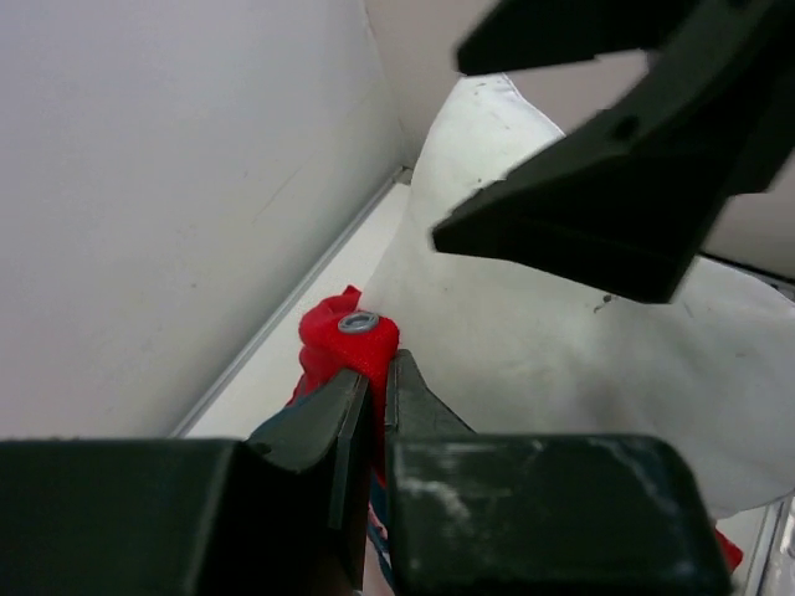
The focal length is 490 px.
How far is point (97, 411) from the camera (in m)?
0.641
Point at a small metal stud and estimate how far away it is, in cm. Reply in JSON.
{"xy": [360, 322], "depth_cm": 14.3}
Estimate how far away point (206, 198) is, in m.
0.662
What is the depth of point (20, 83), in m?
0.452
